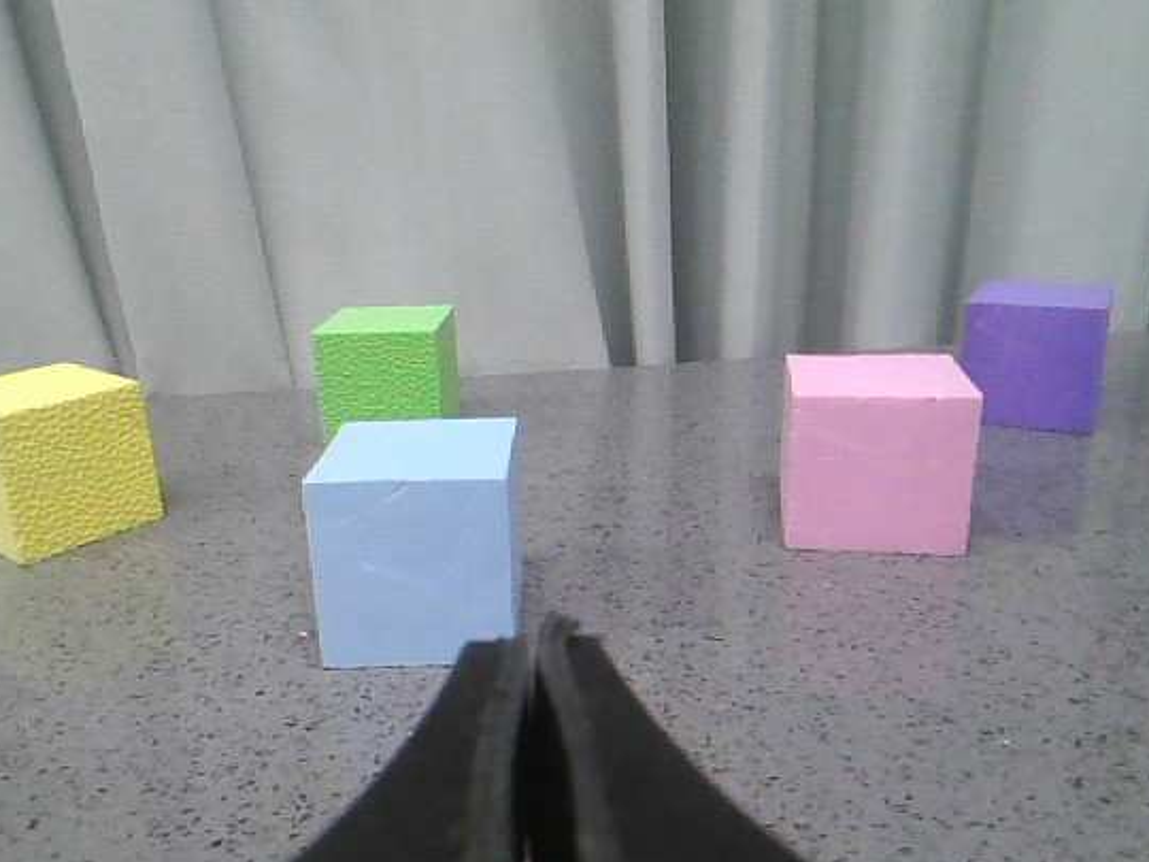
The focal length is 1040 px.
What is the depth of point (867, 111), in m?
0.64
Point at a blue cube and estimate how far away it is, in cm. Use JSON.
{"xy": [411, 501], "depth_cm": 30.0}
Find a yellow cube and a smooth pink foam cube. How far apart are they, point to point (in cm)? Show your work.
Yellow cube: pixel (43, 448), depth ~ 39.9 cm
Smooth pink foam cube: pixel (879, 426), depth ~ 36.4 cm
Difference across the image ~ 30.6 cm
Depth difference = 39.9 - 36.4 = 3.5 cm
Distance = sqrt(difference across the image**2 + depth difference**2) = sqrt(30.6**2 + 3.5**2) = 30.8 cm
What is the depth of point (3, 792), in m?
0.27
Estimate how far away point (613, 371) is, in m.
0.64
